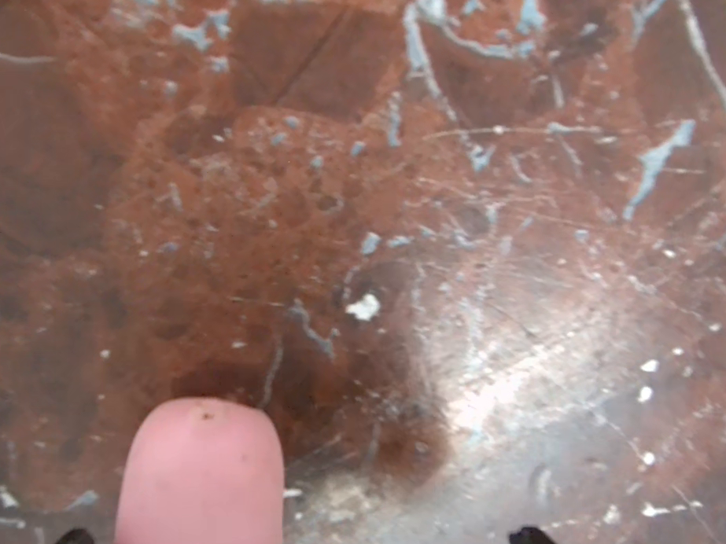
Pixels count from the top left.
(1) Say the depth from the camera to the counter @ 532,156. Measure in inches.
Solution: ~4.4in
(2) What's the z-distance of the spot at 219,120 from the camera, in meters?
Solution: ~0.101m
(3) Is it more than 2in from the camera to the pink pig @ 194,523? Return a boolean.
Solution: True
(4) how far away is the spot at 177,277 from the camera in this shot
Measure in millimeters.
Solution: ~105mm
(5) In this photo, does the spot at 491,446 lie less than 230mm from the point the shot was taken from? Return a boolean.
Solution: True
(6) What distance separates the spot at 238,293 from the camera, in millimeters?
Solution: ~107mm
